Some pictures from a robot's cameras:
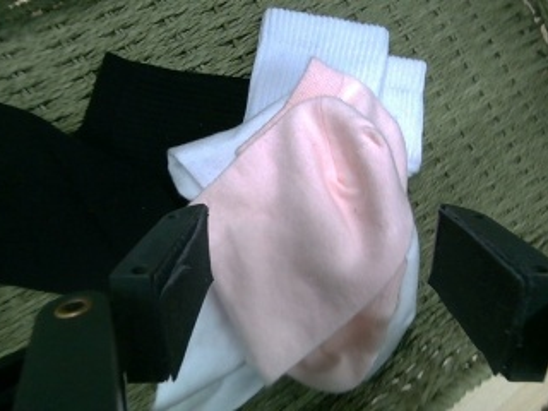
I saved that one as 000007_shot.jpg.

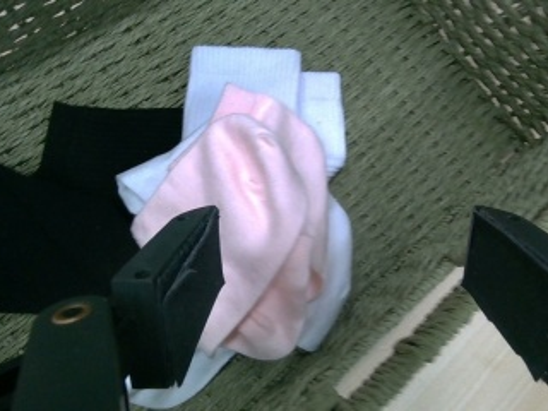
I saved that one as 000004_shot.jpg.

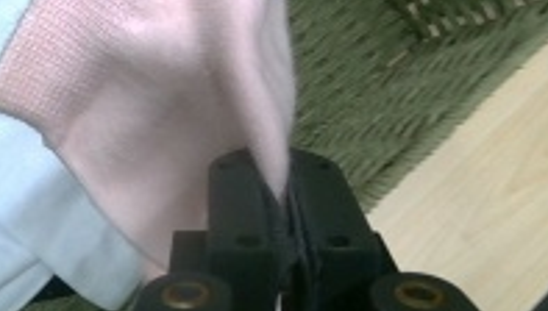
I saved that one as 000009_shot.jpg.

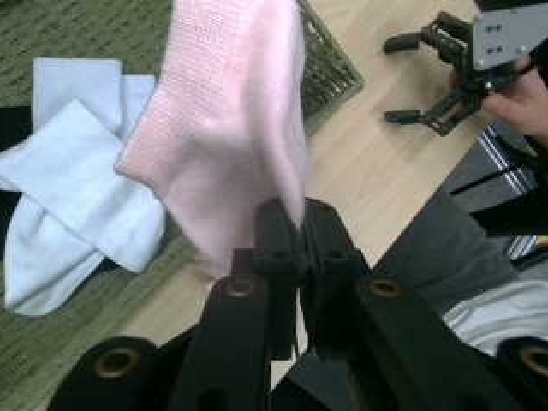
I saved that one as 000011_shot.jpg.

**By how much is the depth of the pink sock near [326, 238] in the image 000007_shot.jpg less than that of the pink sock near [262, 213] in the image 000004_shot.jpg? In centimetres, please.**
3.2 centimetres

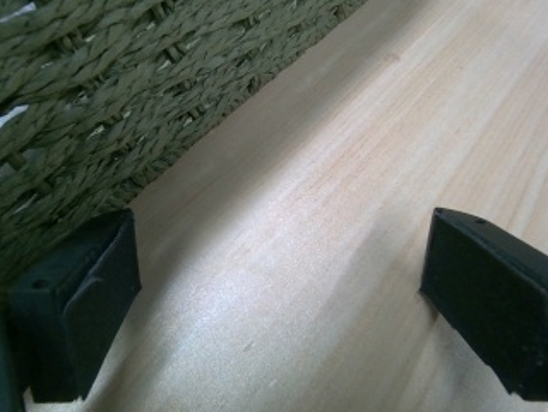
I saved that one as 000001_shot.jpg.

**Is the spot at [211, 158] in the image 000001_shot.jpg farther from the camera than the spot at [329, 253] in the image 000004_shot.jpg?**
No

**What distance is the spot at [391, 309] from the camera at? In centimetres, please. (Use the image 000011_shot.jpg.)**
Approx. 6.6 centimetres

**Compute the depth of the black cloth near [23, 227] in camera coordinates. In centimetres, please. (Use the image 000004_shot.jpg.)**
Approx. 20.8 centimetres

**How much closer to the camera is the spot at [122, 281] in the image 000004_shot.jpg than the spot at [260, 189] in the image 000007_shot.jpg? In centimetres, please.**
8.9 centimetres

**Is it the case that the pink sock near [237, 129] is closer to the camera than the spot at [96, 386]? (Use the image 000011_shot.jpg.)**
No

